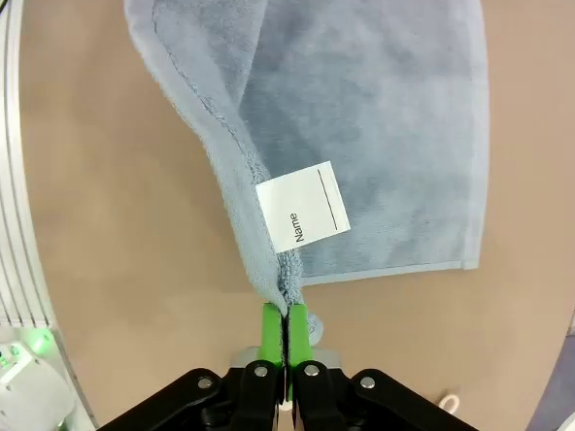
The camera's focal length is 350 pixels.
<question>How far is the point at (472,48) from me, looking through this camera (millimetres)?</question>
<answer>248</answer>
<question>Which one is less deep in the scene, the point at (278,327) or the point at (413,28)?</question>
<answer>point at (278,327)</answer>
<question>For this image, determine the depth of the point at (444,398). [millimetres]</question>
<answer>335</answer>
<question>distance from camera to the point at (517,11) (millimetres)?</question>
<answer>241</answer>
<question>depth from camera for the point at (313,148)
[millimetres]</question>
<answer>261</answer>
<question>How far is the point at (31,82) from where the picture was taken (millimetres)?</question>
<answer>231</answer>
